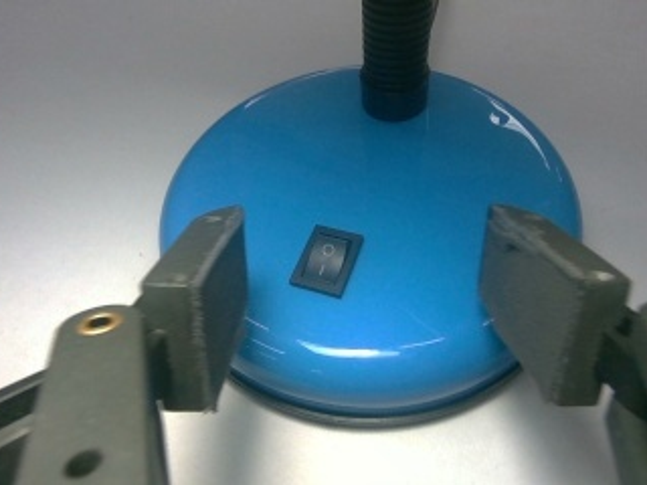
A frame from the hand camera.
What's the straight distance from pixel <182, 255> over to the black rocker switch at <326, 261> in millimetres? Roughly is fine.
around 53 mm
Compare pixel <437, 348> with the black gooseneck at <395, 57>: which one is closer to the camera?
pixel <437, 348>
Give the depth of the black rocker switch at <326, 261> relative to the camera. [millimetres] Roughly is fine.
around 124 mm
What is the distance between the camera and pixel <132, 461> in millimetres? Roughly is fine.
around 46 mm
Can you tell how far pixel <395, 425> is from the camera in millimetres? Roughly is fine.
around 121 mm
Who is nearer to the camera, pixel <71, 269> or pixel <193, 292>?
pixel <193, 292>
